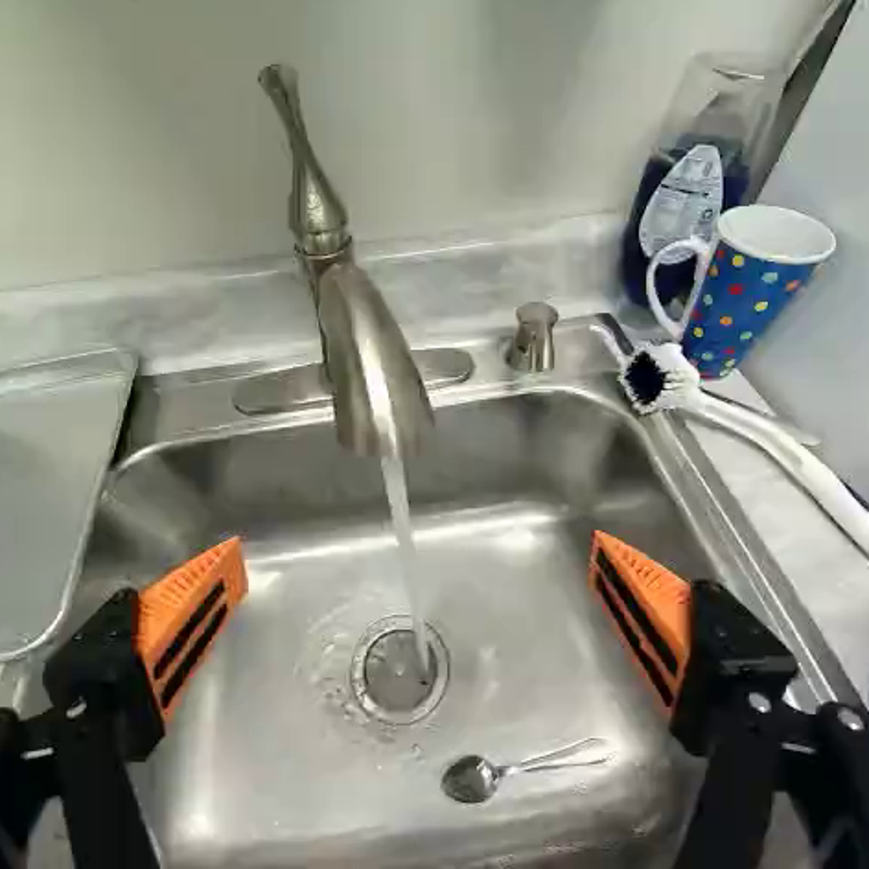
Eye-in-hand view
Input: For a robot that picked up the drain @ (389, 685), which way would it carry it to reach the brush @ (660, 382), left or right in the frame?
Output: right
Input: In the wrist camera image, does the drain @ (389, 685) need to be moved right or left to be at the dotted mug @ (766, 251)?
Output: right
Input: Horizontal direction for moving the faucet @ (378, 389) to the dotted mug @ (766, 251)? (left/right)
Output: right
